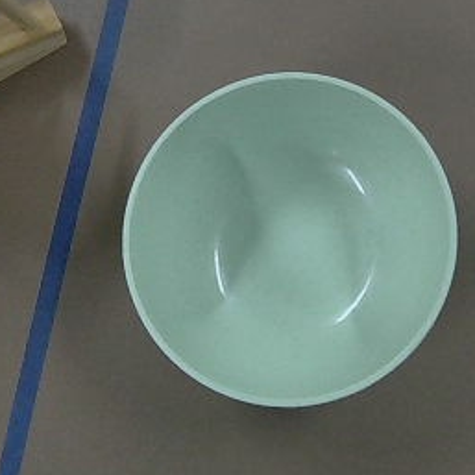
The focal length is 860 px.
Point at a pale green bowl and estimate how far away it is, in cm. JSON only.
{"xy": [289, 222], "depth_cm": 39.2}
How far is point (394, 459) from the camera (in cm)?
38.0
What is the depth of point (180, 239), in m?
0.370
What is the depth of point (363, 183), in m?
0.385
